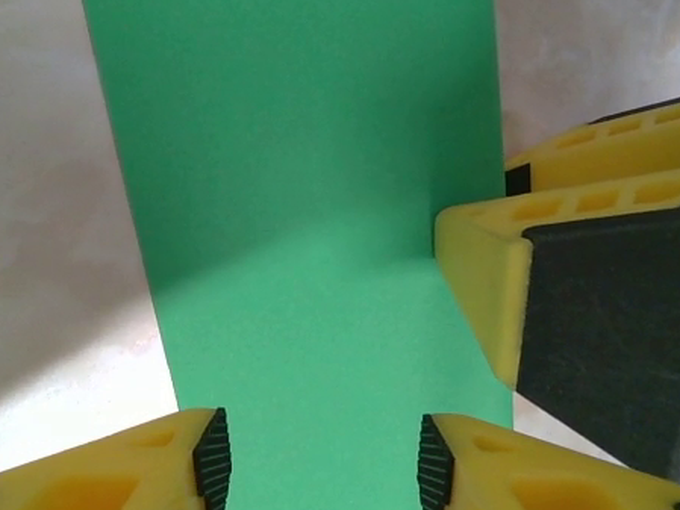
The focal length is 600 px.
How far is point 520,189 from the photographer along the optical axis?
15.9 centimetres

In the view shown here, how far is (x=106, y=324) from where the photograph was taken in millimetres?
112

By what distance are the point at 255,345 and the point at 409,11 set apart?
0.084 metres

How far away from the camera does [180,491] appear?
6.9cm

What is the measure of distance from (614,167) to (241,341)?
9.8 cm

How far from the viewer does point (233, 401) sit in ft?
0.432

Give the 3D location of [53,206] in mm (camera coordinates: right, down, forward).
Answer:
(-50, -8, 102)

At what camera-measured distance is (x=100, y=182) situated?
0.105 metres

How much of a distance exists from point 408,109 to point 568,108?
6.7cm

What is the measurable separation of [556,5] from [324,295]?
0.108 m

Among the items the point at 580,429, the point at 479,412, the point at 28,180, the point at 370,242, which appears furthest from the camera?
the point at 479,412

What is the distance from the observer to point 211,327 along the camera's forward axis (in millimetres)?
125

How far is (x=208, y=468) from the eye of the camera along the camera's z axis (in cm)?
8.3

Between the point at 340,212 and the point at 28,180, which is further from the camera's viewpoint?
the point at 340,212

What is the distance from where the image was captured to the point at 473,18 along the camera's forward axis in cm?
14.5

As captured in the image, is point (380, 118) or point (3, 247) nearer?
point (3, 247)

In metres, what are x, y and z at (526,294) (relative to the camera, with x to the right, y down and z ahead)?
(0.035, 0.007, 0.114)

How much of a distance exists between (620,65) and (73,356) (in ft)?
0.593

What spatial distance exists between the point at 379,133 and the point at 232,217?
40 mm

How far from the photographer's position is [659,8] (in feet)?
0.651

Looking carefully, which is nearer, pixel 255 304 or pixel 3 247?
pixel 3 247

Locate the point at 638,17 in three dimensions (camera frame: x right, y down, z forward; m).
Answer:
(0.097, -0.077, 0.192)

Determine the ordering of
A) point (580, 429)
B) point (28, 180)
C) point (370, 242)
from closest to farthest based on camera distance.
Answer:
1. point (28, 180)
2. point (580, 429)
3. point (370, 242)
